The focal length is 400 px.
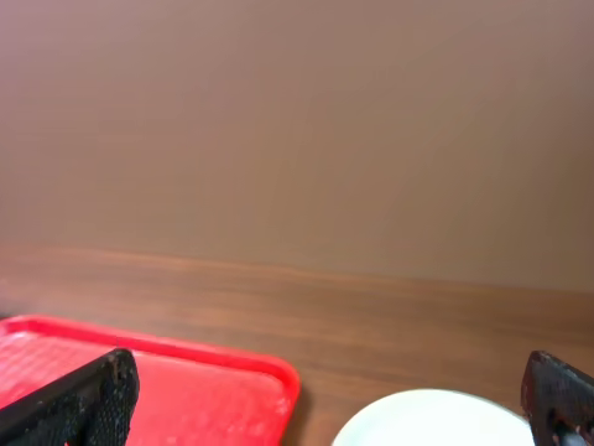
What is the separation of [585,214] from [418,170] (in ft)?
0.773

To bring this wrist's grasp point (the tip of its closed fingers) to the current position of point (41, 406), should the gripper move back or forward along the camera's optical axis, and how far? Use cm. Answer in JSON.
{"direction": "back", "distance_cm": 2.6}

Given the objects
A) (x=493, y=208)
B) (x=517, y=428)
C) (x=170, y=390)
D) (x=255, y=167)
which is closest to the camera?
(x=517, y=428)

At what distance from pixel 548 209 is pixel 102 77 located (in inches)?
27.30

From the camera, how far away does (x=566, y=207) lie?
52.0 centimetres

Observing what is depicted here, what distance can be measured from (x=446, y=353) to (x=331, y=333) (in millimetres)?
137

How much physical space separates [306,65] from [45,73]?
1.422ft

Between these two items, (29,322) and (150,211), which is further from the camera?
(150,211)

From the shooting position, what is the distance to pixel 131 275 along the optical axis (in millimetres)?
663

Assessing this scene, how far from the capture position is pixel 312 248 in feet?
2.118

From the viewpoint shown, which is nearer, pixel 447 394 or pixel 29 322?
pixel 447 394

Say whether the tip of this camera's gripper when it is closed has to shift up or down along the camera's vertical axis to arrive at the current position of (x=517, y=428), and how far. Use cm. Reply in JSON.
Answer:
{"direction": "down", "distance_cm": 13.5}

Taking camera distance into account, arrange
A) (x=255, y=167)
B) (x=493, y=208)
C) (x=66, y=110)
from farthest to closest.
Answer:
(x=66, y=110) > (x=255, y=167) > (x=493, y=208)

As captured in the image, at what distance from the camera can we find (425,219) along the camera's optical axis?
579 millimetres

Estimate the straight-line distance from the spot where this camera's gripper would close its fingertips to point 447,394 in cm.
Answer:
30.6

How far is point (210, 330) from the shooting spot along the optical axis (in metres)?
0.514

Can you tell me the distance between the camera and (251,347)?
477 millimetres

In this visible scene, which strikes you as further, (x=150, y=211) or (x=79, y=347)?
(x=150, y=211)

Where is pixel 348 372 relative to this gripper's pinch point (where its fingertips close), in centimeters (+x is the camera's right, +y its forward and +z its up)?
(4.8, 33.3, -12.5)

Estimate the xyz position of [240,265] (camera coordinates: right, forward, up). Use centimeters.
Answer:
(-9.2, 68.1, -7.1)

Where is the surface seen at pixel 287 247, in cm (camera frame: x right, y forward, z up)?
(-1.4, 65.7, -3.9)

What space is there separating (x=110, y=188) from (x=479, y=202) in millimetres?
602

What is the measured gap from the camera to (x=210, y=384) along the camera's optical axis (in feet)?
1.370

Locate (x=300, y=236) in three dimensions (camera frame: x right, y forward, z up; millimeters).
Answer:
(6, 645, -21)

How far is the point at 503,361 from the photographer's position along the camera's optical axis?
43.0cm

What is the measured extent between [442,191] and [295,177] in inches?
8.58

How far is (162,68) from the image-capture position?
2.006 feet
